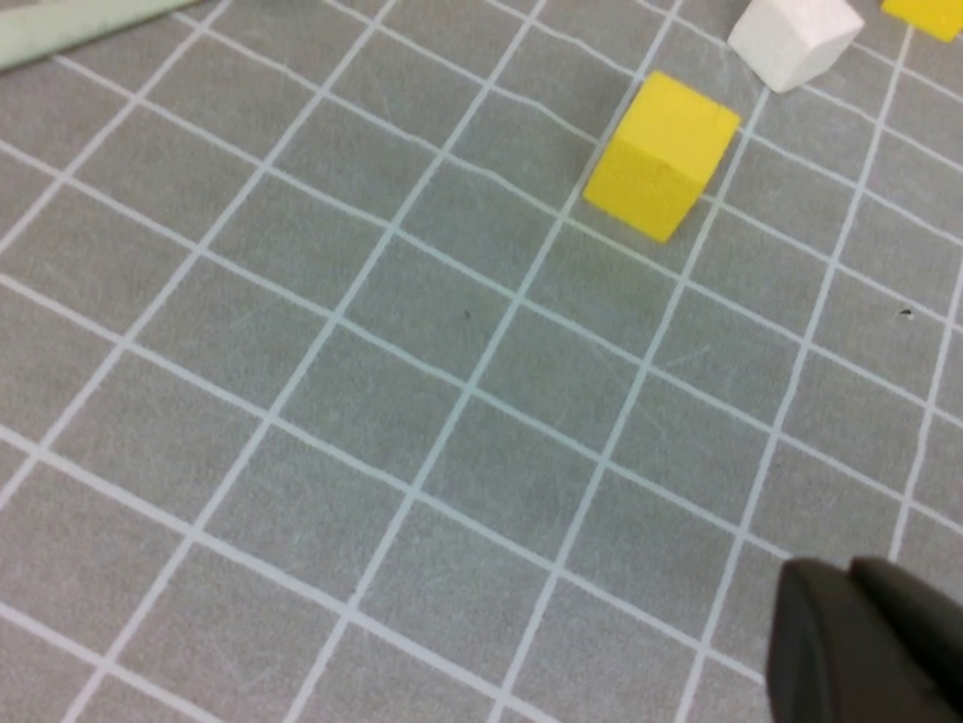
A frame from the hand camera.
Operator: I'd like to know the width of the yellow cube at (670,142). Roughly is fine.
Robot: 3 cm.
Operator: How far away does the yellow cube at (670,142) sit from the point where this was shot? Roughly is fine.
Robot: 31 cm.
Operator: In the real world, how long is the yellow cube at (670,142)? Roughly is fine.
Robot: 5 cm.
